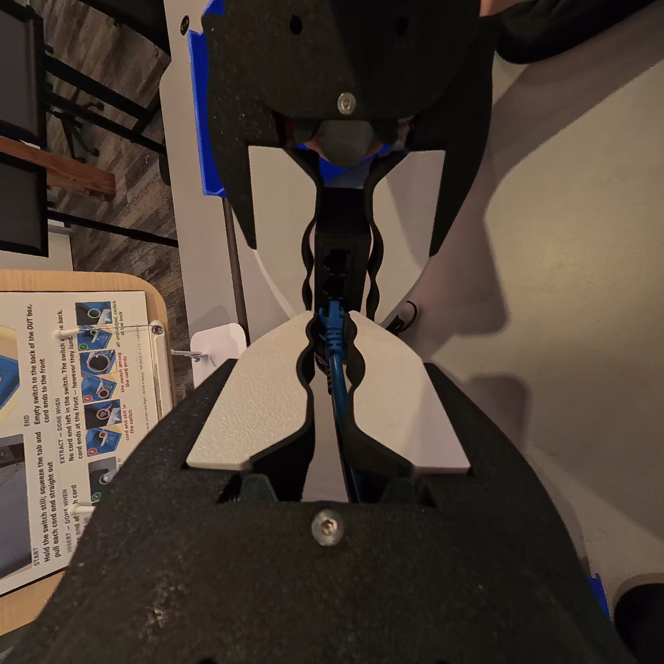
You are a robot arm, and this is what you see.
Quick one: depth of the point at [484, 464]?
That's 6.4 centimetres.

Report the depth value at the point at [49, 196].
Around 351.2 centimetres.

How much further from the lens than the point at [653, 602] is the point at [93, 243]?
Just about 264.9 centimetres.

